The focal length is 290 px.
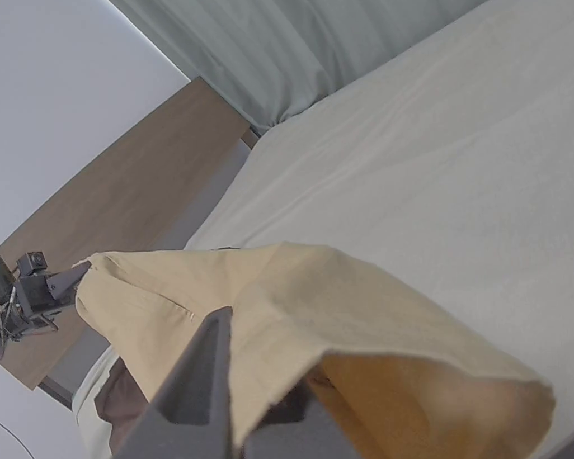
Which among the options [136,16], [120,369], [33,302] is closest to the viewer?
[33,302]

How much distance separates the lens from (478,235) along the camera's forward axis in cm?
33.8

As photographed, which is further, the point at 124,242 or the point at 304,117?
the point at 304,117

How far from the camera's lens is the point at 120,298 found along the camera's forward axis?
20.1cm

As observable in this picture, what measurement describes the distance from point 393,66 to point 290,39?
0.445m

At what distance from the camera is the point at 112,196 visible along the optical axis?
95.9 centimetres

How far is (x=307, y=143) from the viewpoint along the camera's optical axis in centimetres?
95.9

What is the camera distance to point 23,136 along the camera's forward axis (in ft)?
2.628

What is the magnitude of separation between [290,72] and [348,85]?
0.275 metres

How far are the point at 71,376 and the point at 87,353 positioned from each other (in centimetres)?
10.2

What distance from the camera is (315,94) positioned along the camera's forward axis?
1214 millimetres

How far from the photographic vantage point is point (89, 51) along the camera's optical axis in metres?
1.002

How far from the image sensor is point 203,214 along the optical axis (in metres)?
1.234

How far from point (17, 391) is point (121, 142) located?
0.993m

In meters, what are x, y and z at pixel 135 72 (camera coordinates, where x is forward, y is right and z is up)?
(1.163, -0.744, 0.755)

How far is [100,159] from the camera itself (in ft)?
3.098

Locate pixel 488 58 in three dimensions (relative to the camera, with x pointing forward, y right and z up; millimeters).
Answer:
(519, 471, 343)

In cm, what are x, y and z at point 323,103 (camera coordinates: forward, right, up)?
(118.2, 17.2, 53.4)

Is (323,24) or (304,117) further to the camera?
(304,117)

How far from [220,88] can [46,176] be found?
0.935 meters

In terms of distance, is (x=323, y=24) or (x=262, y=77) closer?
(x=323, y=24)

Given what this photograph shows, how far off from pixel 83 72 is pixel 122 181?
60.0 centimetres

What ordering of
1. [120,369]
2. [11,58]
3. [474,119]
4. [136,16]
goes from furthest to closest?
[136,16], [11,58], [120,369], [474,119]
